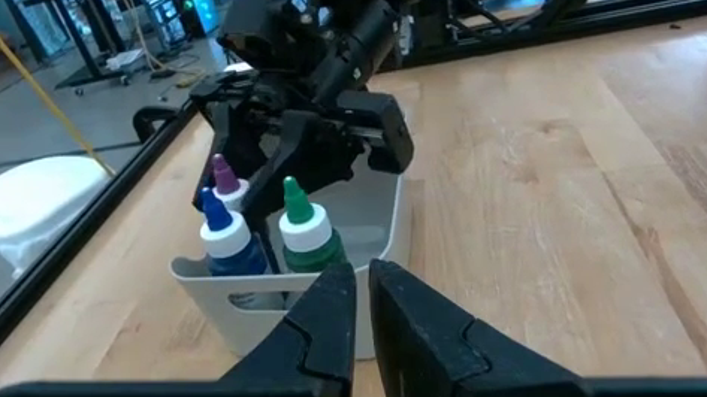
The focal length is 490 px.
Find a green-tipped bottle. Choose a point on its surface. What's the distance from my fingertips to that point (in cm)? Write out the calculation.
Where the fingertips would meet: at (356, 274), depth ≈ 11.0 cm
Green-tipped bottle: at (313, 251), depth ≈ 26.6 cm
Forward = object depth - fingertip depth = 26.6 - 11.0 = 15.6 cm
Right of the fingertips ≈ -0.9 cm
Down from the fingertips ≈ 1.5 cm
Straight-line distance = sqrt(forward^2 + right^2 + down^2) = sqrt(15.6^2 + (-0.9)^2 + 1.5^2) = 15.7 cm
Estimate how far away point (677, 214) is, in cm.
33.8
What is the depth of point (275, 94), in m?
0.32
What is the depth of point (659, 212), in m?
0.34
